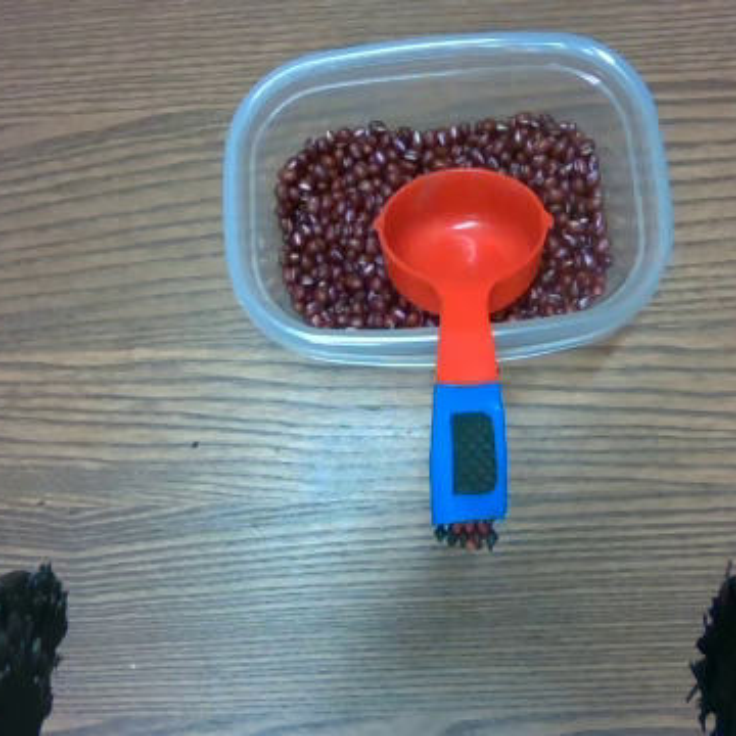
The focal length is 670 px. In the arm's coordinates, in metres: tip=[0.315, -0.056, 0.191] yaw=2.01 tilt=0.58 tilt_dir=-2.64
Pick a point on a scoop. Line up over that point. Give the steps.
Scoop: pixel (463, 223)
Where the gripper would land: (411, 512)
Error right in the picture ≈ 0.022 m
Error up in the picture ≈ 0.122 m
Picture right, in the arm's axes = (cos(yaw), sin(yaw)) = (cos(2.01), sin(2.01)) = (-0.425, 0.905)
Picture up, in the arm's axes = (-sin(yaw), cos(yaw)) = (-0.905, -0.425)
Move = error right × picture right + error up × picture up = 0.022 × (-0.425, 0.905) + 0.122 × (-0.905, -0.425) = (-0.120, -0.032) m
Target = tip + move = (0.315, -0.056) + (-0.120, -0.032) = (0.195, -0.088) m
Distance to move = √((-0.120)² + (-0.032)²) = 0.124 m
Lined up already (within 0.02 m)? 0.124 ≥ 0.02, so no
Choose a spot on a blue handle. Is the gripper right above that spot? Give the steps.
Blue handle: pixel (467, 456)
Where the gripper would land: (411, 512)
Error right in the picture ≈ 0.018 m
Error up in the picture ≈ 0.022 m
Picture right, in the arm's axes = (cos(yaw), sin(yaw)) = (cos(2.01), sin(2.01)) = (-0.425, 0.905)
Picture up, in the arm's axes = (-sin(yaw), cos(yaw)) = (-0.905, -0.425)
Move = error right × picture right + error up × picture up = 0.018 × (-0.425, 0.905) + 0.022 × (-0.905, -0.425) = (-0.028, 0.007) m
Target = tip + move = (0.315, -0.056) + (-0.028, 0.007) = (0.287, -0.049) m
Distance to move = √((-0.028)² + 0.007²) = 0.029 m
Lined up (within 0.02 m)? 0.029 ≥ 0.02, so no
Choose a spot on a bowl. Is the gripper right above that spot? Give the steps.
Bowl: pixel (440, 80)
Where the gripper would land: (411, 512)
Error right in the picture ≈ 0.011 m
Error up in the picture ≈ 0.166 m
Picture right, in the arm's axes = (cos(yaw), sin(yaw)) = (cos(2.01), sin(2.01)) = (-0.425, 0.905)
Picture up, in the arm's axes = (-sin(yaw), cos(yaw)) = (-0.905, -0.425)
Move = error right × picture right + error up × picture up = 0.011 × (-0.425, 0.905) + 0.166 × (-0.905, -0.425) = (-0.155, -0.061) m
Target = tip + move = (0.315, -0.056) + (-0.155, -0.061) = (0.160, -0.117) m
Distance to move = √((-0.155)² + (-0.061)²) = 0.167 m
Lined up (within 0.02 m)? 0.167 ≥ 0.02, so no
